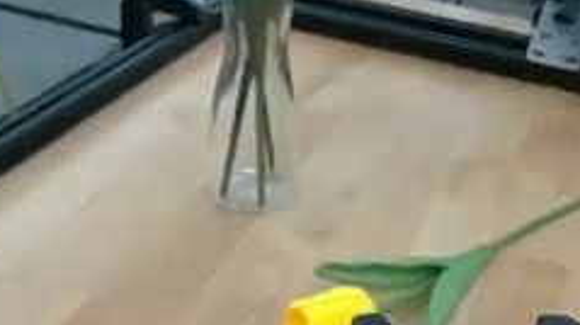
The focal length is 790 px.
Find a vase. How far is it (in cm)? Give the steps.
Pixel: (253, 127)
Opposite edges: (214, 92), (292, 92)
Size in pixels = 292 - 214 = 78 px
True size: about 4.7 cm
Depth = focal length * true size / size in pixels = 790 * 4.7 / 78 = 47.6 cm
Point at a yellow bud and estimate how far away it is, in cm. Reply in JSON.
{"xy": [319, 318], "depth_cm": 37.0}
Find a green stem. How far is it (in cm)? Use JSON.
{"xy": [539, 221], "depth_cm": 52.8}
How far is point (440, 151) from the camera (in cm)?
60.2
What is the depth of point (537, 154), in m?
0.62
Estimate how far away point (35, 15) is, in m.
3.29
